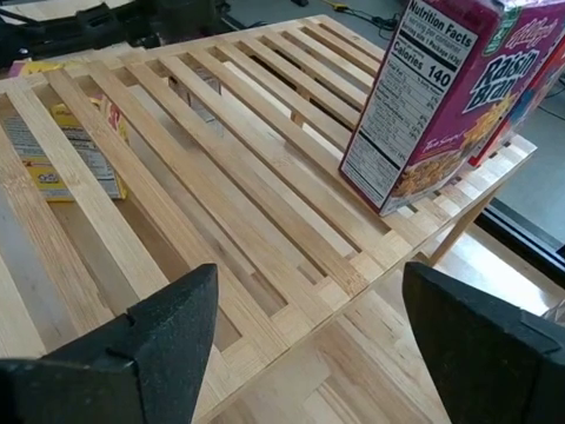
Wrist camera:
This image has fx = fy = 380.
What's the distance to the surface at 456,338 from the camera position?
The surface at 456,338 lies at roughly 80 mm from the camera.

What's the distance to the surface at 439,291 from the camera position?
The surface at 439,291 lies at roughly 86 mm from the camera.

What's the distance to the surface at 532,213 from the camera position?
The surface at 532,213 lies at roughly 1790 mm from the camera.

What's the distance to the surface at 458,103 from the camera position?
The surface at 458,103 lies at roughly 173 mm from the camera.

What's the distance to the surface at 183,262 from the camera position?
The surface at 183,262 lies at roughly 189 mm from the camera.

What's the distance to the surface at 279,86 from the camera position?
The surface at 279,86 lies at roughly 300 mm from the camera.

